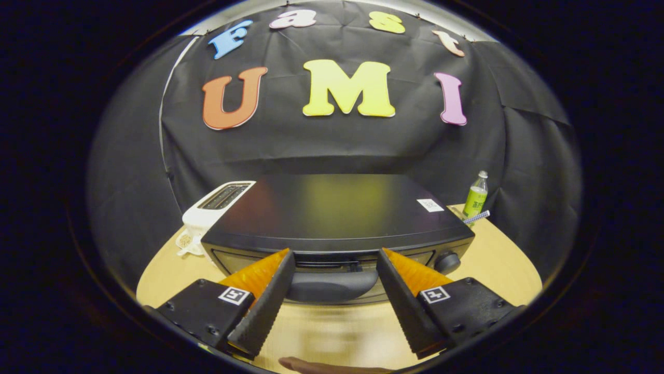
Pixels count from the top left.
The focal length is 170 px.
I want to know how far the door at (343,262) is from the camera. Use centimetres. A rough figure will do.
14 cm
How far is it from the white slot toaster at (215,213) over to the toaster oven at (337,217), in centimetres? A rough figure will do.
23 cm
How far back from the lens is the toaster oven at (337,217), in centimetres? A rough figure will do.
19 cm
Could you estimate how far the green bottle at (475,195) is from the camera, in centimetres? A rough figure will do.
35 cm
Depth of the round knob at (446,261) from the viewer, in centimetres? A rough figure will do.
14 cm
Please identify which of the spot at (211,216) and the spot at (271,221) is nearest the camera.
The spot at (271,221)
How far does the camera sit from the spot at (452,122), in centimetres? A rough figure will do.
52 cm
